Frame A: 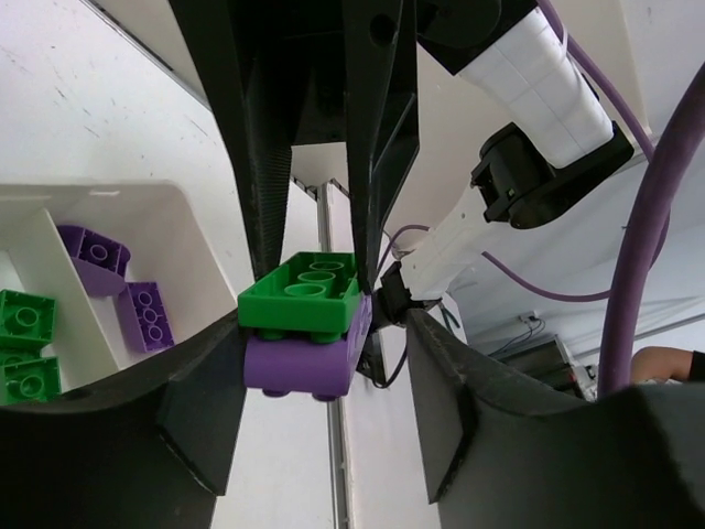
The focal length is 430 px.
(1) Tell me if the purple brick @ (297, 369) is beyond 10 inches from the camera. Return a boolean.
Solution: False
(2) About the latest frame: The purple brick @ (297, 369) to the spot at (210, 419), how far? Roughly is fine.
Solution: 1 inch
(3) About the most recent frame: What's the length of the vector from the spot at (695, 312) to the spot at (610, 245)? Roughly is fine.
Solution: 62 inches
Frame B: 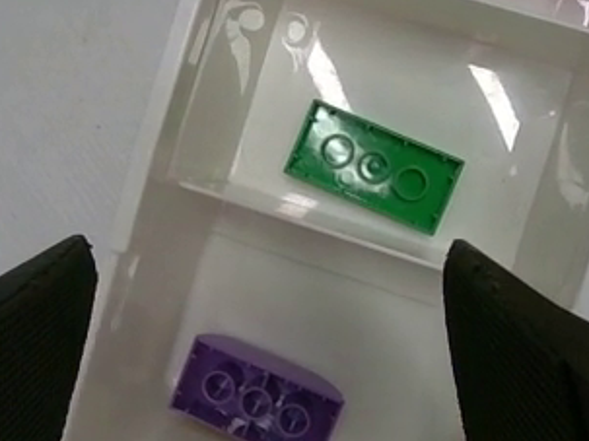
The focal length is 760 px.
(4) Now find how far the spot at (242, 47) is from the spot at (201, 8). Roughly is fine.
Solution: 2 inches
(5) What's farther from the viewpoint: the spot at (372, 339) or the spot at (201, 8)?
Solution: The spot at (372, 339)
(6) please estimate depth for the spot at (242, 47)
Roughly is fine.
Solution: 11 inches
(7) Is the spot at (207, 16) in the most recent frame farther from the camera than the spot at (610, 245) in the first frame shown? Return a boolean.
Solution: False
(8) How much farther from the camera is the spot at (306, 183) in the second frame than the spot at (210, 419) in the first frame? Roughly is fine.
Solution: 8 inches
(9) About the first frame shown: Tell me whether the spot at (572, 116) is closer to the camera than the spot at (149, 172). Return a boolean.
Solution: True
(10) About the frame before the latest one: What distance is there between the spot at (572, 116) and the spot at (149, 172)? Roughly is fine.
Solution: 17 inches
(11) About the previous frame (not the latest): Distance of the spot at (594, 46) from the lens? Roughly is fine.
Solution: 24 inches
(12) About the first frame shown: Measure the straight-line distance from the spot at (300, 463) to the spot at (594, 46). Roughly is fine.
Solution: 27 inches
